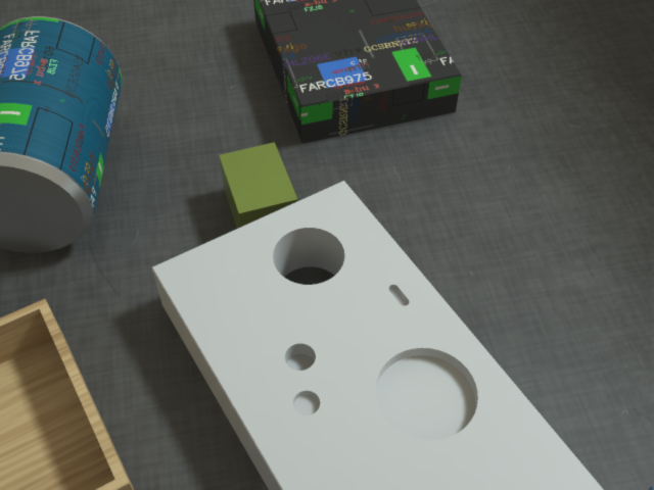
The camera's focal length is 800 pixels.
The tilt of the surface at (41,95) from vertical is 69 degrees.
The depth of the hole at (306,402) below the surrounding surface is 0.4 centimeters.
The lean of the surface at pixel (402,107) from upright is 0 degrees.
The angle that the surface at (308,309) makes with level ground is 0 degrees.
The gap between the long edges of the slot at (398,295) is 0.5 centimeters.
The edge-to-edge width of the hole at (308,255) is 3.4 centimeters.
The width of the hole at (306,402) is 1.1 centimeters.
